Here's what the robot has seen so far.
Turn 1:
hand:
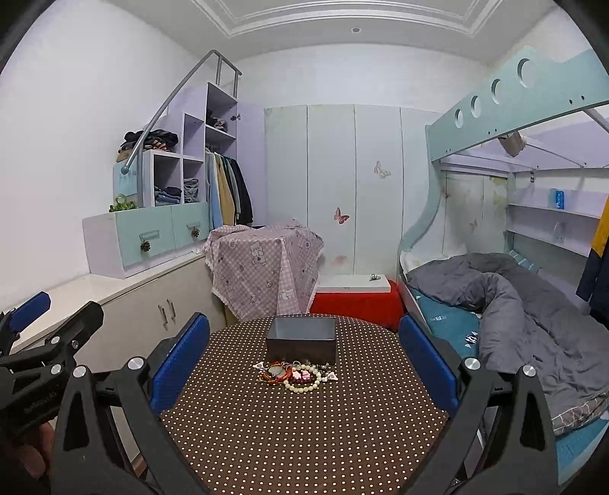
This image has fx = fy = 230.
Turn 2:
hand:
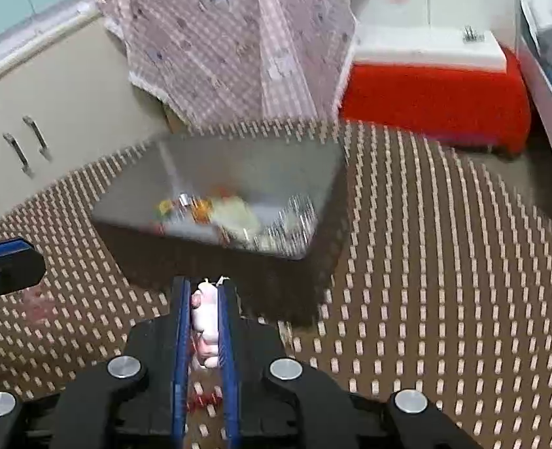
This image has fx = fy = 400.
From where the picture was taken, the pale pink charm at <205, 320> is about 11 cm away.
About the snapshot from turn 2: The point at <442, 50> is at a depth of 122 cm.
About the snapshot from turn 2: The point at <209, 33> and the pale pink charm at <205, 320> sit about 100 cm from each other.
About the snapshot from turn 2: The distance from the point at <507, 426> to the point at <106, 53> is 115 cm.
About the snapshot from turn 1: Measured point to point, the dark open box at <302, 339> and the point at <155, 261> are 92 cm apart.
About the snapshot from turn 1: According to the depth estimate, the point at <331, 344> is 44 cm from the camera.
